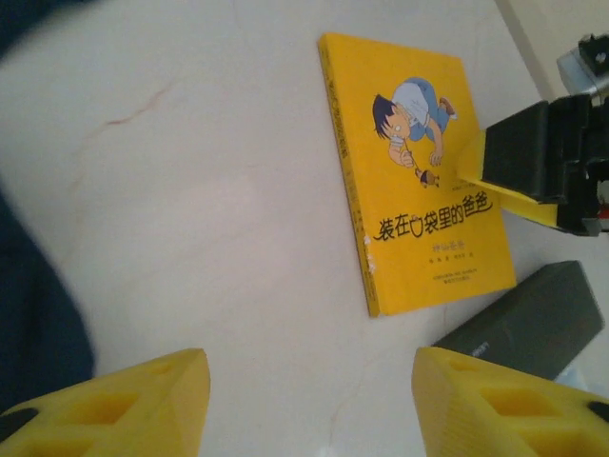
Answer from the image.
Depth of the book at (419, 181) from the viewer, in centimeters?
The depth is 28.3 centimeters.
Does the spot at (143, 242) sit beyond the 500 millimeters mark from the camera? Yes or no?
No.
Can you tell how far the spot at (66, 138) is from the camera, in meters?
Roughly 0.186 meters.
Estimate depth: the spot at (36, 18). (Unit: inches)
7.5 inches, roughly.
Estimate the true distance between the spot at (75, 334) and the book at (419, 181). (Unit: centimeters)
Around 23.8 centimeters, point to point.
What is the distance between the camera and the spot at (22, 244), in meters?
0.166 meters from the camera.
